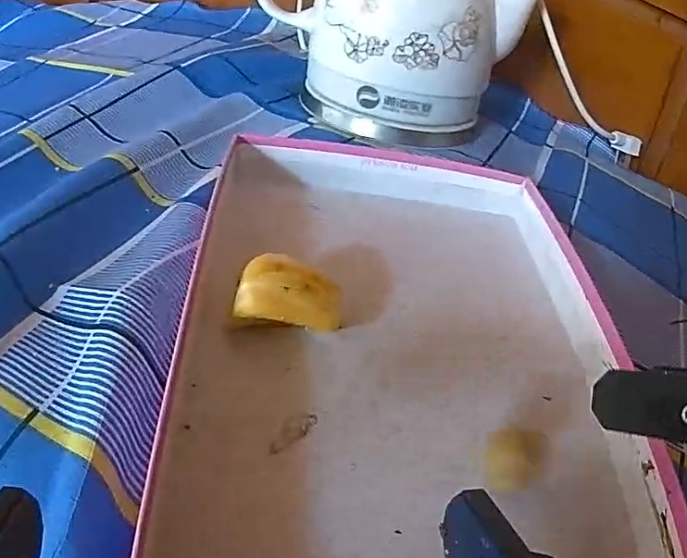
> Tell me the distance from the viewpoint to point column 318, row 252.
about 289 mm
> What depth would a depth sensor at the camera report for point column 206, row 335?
about 223 mm
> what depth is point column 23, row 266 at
about 229 mm
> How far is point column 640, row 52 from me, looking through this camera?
about 478 mm
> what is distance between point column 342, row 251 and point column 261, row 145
about 86 mm
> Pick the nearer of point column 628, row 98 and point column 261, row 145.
point column 261, row 145
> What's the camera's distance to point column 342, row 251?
about 294 mm
